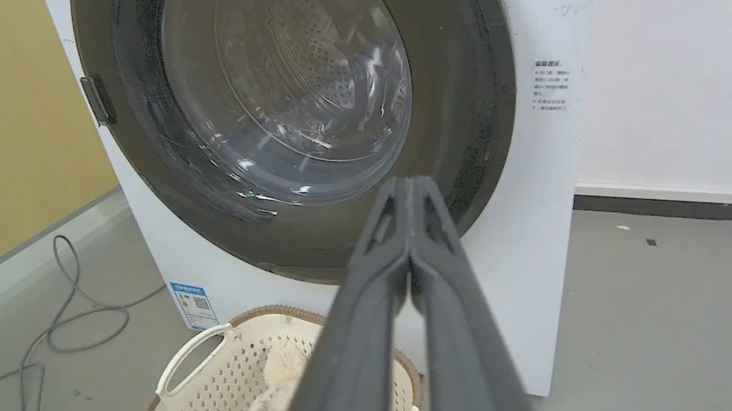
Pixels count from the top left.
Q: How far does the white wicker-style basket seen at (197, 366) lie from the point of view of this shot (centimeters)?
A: Approximately 59 cm
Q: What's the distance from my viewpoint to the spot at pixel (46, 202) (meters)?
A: Approximately 1.09 m
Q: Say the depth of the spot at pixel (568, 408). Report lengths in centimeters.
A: Approximately 60 cm
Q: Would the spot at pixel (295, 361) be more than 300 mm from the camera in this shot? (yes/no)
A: Yes
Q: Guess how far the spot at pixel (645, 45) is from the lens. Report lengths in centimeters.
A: Approximately 72 cm
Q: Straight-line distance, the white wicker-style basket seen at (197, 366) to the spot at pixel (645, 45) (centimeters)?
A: Approximately 90 cm
